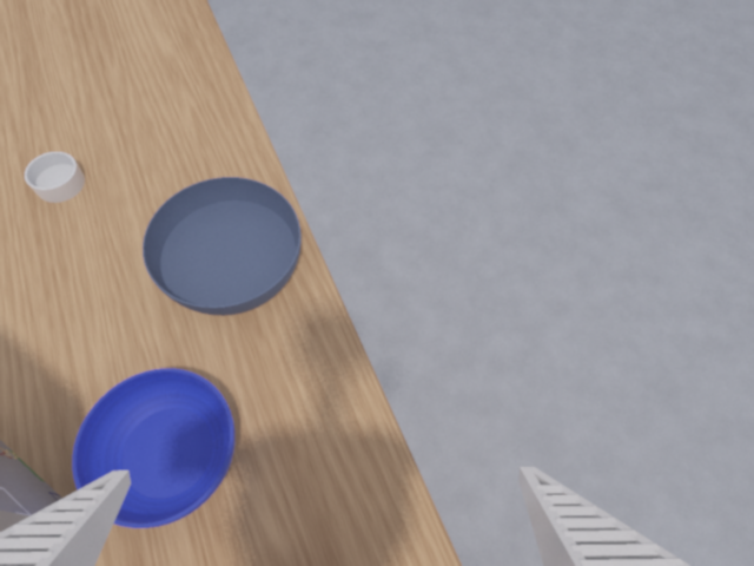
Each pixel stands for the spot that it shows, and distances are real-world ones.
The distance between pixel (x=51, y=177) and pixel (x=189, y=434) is 22 centimeters.
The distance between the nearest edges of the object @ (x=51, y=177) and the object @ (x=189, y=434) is 16 centimeters.
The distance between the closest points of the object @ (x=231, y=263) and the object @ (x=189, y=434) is 4 centimeters.
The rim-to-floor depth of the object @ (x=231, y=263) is 2 centimeters.
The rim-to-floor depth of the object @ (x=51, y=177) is 1 centimeter.
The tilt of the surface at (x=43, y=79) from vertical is 90°.
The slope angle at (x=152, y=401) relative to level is 37°.
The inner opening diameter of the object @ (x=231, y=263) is 10 centimeters.
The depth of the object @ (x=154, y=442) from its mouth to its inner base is 2 centimeters.
